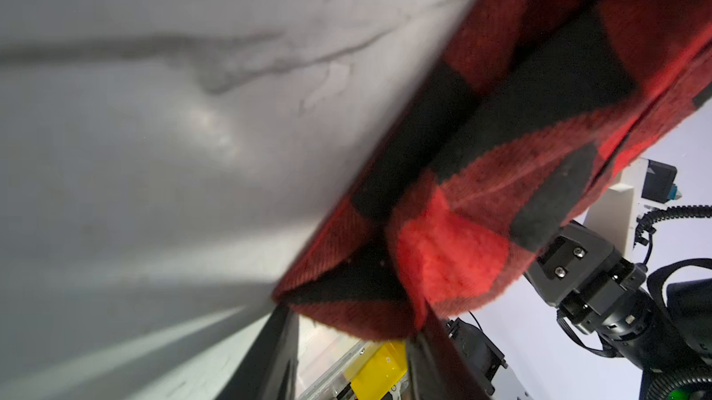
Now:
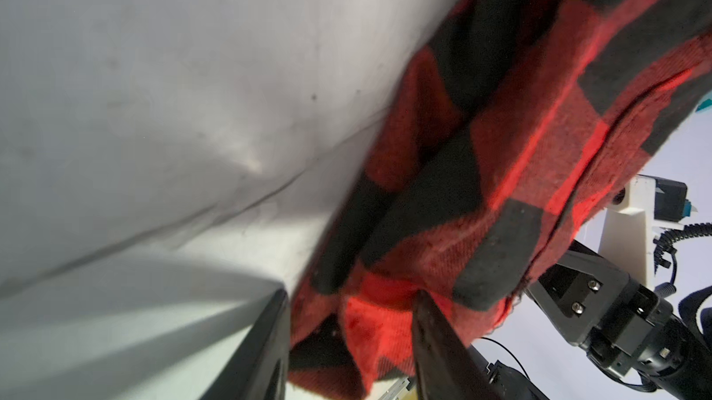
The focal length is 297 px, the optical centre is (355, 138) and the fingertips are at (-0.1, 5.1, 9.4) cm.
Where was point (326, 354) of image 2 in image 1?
[362, 291]
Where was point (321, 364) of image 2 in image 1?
[355, 301]
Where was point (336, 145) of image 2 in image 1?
[430, 5]
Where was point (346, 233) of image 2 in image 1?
[412, 139]
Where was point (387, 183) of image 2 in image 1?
[475, 78]
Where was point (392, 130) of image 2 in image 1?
[498, 3]
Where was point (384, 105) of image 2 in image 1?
out of view
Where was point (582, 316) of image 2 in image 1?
[564, 279]
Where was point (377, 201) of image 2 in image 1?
[458, 101]
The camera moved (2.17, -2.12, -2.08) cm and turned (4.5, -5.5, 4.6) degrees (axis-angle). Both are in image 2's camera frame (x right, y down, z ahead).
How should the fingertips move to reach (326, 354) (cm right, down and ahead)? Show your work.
In image 1: (362, 291)
Lens distortion: small
With the camera's turn undone = (362, 291) rotated by (-4.5, 5.5, -4.6) degrees = (406, 321)
Parallax in x = 406 − 326 = 80 px
Pixels from centre = 406 − 355 = 51 px
Depth = (focal length × move right − pixels from centre × move ahead) ÷ parallax = (297 × 2.17 − 51 × (-2.08)) ÷ 80 = (644.49 − (-106.08)) ÷ 80 = 750.57 ÷ 80 = 9.4 cm
Right of the camera ≈ -0.9 cm
Down from the camera ≈ 6.4 cm
From the fingertips = (right, down, depth) − fingertips = (-0.9, 6.4, 9.4) − (-0.1, 5.1, 9.4) = (-0.8, 1.3, 0.0) cm
Between the fingers? maybe
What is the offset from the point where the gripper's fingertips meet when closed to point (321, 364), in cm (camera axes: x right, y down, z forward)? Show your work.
In image 1: (355, 301)
Lens distortion: small
With the camera's turn undone = (355, 301) rotated by (-4.5, 5.5, -4.6) degrees = (399, 332)
Parallax in x = 399 − 321 = 78 px
Pixels from centre = 399 − 355 = 44 px
Depth = (focal length × move right − pixels from centre × move ahead) ÷ parallax = (297 × 2.17 − 44 × (-2.08)) ÷ 78 = (644.49 − (-91.52)) ÷ 78 = 736.01 ÷ 78 = 9.4 cm
Right of the camera ≈ -1.1 cm
Down from the camera ≈ 6.7 cm
From the fingertips = (right, down, depth) − fingertips = (-1.1, 6.7, 9.4) − (-0.1, 5.1, 9.4) = (-1.0, 1.6, 0.0) cm
Between the fingers? maybe
